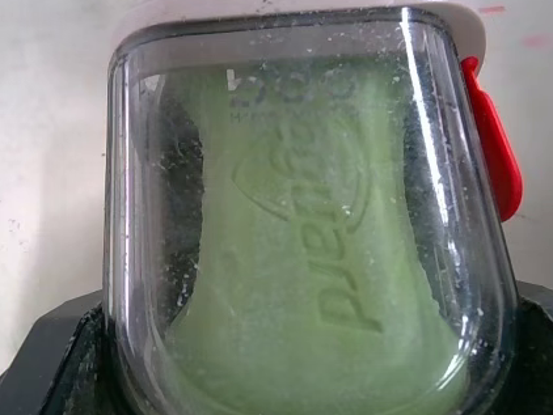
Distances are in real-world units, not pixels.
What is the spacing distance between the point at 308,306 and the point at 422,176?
0.03 metres

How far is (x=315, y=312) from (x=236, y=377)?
0.01 m

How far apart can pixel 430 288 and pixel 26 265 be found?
0.357ft

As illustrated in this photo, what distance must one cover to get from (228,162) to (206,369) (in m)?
0.03

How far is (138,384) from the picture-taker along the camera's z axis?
73mm

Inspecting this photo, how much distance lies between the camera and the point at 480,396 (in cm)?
7.3

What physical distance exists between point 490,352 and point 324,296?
2.6 cm

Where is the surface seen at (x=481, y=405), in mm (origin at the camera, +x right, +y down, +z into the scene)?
(30, 29, 73)

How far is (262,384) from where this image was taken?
72mm

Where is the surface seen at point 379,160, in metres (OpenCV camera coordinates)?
(0.017, -0.008, 0.085)

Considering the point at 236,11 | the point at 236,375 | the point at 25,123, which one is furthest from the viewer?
the point at 25,123

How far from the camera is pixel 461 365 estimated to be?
2.89 inches

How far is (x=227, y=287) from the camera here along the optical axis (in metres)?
0.08

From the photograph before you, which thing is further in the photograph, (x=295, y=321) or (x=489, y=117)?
(x=489, y=117)

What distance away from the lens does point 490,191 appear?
8.9 centimetres

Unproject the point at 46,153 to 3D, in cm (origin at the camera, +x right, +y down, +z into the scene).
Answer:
(-7.2, -1.7, 15.9)

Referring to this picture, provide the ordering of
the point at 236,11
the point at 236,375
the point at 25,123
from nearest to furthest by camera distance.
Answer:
the point at 236,375
the point at 236,11
the point at 25,123

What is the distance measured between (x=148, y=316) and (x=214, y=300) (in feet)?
0.03

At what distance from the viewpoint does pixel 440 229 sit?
0.08 metres

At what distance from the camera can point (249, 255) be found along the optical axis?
0.259 feet

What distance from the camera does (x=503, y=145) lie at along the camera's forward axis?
10.0 centimetres

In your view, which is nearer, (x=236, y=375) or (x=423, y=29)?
(x=236, y=375)

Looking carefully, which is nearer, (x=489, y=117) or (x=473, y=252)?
(x=473, y=252)
